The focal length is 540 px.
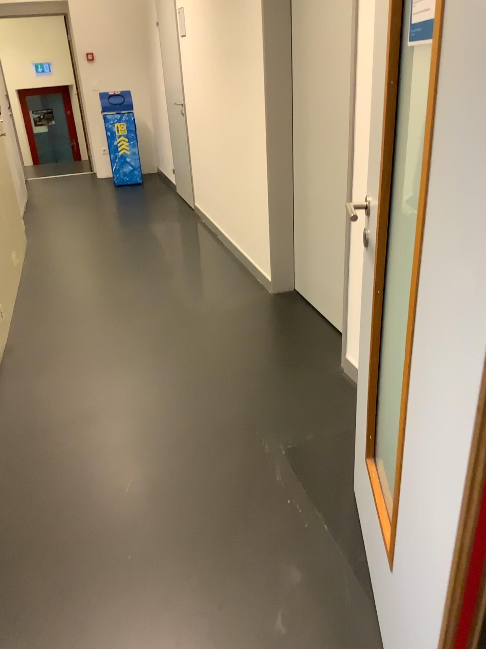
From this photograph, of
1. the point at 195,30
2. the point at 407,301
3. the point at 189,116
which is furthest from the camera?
the point at 189,116

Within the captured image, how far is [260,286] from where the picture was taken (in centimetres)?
364

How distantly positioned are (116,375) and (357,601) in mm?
1585

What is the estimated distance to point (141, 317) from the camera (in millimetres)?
3258

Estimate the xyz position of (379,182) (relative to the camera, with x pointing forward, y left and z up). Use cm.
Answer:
(127, -33, 32)

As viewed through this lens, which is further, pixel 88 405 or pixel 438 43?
pixel 88 405

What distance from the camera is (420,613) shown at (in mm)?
931

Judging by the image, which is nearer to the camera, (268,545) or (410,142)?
(410,142)

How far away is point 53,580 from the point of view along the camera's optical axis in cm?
160

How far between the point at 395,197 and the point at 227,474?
48.0 inches

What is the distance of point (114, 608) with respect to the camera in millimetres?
1512

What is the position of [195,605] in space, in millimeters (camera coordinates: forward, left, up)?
(1509, 132, -809)

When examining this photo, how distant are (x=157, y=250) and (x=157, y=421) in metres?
2.34

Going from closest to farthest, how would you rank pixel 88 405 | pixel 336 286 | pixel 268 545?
pixel 268 545 → pixel 88 405 → pixel 336 286

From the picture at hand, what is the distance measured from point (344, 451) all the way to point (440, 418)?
1323 mm

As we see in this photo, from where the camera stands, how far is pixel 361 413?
1.61 metres

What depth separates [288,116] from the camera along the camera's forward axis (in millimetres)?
3059

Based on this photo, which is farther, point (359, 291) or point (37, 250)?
point (37, 250)

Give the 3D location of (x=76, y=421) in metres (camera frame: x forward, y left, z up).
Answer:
(2.34, 0.72, -0.45)

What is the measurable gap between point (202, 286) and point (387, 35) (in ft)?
8.68

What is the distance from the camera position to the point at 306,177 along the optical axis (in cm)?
300

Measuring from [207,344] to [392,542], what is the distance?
183 cm

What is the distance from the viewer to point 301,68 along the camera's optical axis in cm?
285
